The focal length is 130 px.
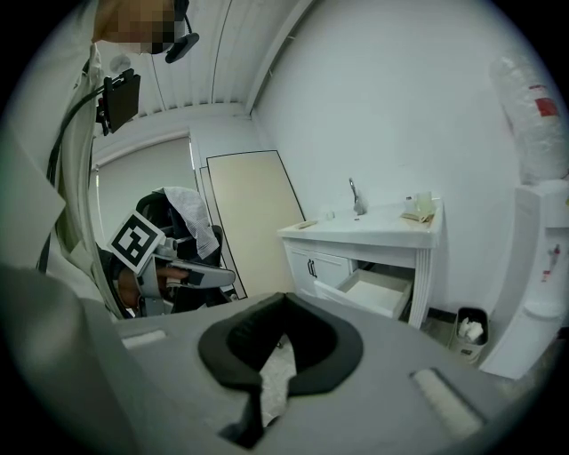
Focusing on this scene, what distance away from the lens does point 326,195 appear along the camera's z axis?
3.849 ft

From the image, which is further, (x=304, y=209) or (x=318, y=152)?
(x=304, y=209)

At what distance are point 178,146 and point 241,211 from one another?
65.20 inches

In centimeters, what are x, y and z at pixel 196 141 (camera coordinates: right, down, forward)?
(-133.1, -125.6, 157.0)

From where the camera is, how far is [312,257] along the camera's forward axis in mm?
827

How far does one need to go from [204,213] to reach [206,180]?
1.333m

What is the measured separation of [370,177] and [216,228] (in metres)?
0.993

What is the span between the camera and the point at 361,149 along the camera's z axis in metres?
0.757

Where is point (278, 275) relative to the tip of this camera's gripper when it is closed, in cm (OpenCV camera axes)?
(-7.2, 44.7, 123.6)

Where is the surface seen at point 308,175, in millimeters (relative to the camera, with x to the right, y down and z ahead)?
(227, -515, 1291)

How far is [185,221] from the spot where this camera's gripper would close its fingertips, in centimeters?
49.3

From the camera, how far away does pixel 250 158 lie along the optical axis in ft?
4.940

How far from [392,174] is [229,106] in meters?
2.514

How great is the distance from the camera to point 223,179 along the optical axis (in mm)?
1342

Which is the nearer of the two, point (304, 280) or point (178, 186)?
point (304, 280)

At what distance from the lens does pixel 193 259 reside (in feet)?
1.680

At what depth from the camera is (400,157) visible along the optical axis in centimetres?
56.7

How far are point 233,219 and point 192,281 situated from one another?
120.8 centimetres

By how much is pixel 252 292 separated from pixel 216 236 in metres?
0.813

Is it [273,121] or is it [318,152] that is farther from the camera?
[273,121]

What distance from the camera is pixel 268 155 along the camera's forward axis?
1.601 metres

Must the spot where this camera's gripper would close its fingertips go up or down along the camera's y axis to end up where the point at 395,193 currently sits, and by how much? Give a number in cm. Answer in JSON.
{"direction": "up", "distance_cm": 25.3}

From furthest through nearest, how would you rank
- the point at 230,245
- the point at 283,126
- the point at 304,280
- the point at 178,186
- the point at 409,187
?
1. the point at 178,186
2. the point at 283,126
3. the point at 230,245
4. the point at 304,280
5. the point at 409,187

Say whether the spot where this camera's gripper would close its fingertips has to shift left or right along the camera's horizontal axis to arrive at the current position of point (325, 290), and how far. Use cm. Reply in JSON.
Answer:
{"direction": "right", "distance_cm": 14.7}

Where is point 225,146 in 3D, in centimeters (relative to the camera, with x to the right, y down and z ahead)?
(-90.5, -119.8, 172.5)

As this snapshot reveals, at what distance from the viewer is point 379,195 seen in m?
0.761

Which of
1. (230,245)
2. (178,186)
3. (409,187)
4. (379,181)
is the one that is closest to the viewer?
(409,187)
